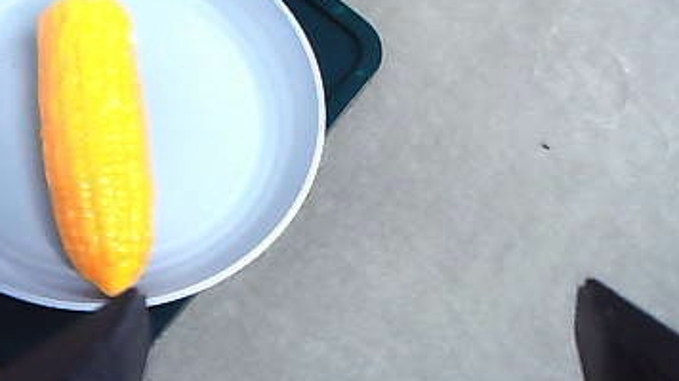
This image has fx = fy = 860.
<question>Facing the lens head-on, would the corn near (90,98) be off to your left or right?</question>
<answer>Right.</answer>
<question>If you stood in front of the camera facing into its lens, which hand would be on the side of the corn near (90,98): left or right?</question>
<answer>Right.</answer>
